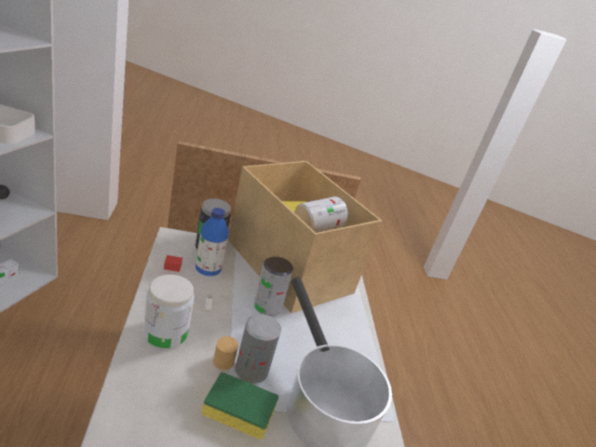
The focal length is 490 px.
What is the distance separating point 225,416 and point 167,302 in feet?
0.738

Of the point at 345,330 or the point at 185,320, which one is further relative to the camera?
the point at 345,330

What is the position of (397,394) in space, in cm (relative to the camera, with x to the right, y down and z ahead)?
(38.1, 65.7, 190.1)

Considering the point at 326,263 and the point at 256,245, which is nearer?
the point at 326,263

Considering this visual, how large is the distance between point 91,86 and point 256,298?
4.706 feet

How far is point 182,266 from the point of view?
1.178 meters

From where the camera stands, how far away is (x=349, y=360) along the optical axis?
950 mm

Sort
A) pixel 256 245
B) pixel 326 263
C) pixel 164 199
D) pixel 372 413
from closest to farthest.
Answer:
pixel 372 413 → pixel 326 263 → pixel 256 245 → pixel 164 199

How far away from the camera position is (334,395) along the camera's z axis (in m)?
0.952

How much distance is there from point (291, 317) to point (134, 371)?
1.189 feet

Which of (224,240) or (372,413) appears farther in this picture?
(224,240)

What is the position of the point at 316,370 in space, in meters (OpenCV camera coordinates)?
(0.035, 0.284, 0.957)

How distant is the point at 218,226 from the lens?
111.6cm

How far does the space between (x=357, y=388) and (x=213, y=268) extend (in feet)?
1.411

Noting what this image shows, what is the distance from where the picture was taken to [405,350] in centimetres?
212.2

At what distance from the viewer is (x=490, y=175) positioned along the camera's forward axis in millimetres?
2345

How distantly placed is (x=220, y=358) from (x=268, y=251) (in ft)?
1.013

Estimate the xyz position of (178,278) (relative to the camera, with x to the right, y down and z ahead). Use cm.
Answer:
(-23.1, 10.7, 95.4)

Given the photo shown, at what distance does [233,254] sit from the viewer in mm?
1267

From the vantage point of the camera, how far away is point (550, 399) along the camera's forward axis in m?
2.081

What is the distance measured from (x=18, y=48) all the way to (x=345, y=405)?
52.26 inches

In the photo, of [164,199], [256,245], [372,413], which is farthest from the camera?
[164,199]

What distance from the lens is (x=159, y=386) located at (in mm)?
882
